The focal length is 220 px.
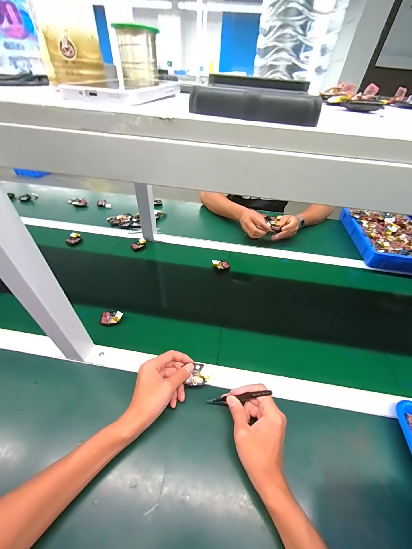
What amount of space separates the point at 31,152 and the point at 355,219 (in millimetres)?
952

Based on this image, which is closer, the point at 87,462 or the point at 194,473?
the point at 87,462

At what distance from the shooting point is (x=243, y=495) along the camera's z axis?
1.042 ft

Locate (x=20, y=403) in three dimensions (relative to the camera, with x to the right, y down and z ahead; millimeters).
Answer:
(-333, 231, 391)

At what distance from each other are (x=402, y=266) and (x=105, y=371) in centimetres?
87.4

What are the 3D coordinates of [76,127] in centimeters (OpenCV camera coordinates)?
(-11.4, -13.1, 19.4)

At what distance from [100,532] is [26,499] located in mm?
103

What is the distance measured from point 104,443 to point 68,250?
618 millimetres

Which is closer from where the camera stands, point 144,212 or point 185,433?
point 185,433

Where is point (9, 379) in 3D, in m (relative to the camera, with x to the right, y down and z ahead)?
(-0.371, 0.199, 0.413)

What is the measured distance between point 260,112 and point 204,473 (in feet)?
1.525

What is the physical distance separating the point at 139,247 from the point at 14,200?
0.632 m

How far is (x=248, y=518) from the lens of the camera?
300 mm

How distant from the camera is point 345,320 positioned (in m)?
1.054

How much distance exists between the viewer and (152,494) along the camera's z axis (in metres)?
0.312

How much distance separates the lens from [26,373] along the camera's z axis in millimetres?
410

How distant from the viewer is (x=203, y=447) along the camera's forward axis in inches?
13.96

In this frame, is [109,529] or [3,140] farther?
[109,529]

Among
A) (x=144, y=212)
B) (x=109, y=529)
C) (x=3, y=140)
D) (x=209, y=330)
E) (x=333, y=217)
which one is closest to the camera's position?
(x=3, y=140)

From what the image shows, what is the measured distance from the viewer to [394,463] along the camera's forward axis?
34.3cm

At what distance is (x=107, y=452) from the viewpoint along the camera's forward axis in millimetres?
308

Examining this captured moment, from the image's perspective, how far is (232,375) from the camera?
1.456 ft

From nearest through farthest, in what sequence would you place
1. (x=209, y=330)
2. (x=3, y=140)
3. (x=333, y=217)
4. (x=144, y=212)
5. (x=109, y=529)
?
(x=3, y=140) < (x=109, y=529) < (x=209, y=330) < (x=144, y=212) < (x=333, y=217)
